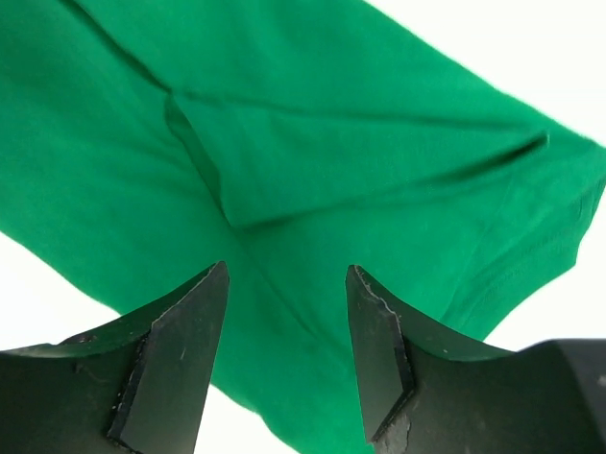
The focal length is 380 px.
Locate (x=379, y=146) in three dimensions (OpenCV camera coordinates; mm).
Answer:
(41, -43, 201)

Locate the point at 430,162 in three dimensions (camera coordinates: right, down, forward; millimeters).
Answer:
(69, -35, 204)

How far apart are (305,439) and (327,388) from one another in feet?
0.112

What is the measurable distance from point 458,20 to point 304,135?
109 mm

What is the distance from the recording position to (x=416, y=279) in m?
0.211

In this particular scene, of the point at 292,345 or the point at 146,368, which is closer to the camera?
the point at 146,368

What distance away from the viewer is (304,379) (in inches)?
8.21

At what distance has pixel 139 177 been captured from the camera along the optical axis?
0.193 metres

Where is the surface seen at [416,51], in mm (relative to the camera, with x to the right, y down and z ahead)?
(61, -94, 202)

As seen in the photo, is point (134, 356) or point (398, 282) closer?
point (134, 356)

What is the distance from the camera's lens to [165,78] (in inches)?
7.45

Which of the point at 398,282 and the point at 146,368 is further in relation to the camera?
the point at 398,282

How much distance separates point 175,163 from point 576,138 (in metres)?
0.220

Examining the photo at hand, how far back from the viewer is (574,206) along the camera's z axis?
214 mm

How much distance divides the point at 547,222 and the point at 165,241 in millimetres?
213

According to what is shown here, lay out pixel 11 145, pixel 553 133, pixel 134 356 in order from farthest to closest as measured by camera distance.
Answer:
pixel 553 133, pixel 11 145, pixel 134 356

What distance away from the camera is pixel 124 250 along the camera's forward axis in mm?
196

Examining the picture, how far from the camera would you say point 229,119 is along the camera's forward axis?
0.191 m

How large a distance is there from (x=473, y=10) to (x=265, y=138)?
13.7 cm

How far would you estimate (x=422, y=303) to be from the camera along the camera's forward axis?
8.35 inches

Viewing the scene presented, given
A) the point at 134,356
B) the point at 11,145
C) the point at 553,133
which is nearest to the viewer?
the point at 134,356

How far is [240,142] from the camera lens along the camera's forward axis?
19.3 centimetres

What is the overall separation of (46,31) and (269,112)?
115 millimetres
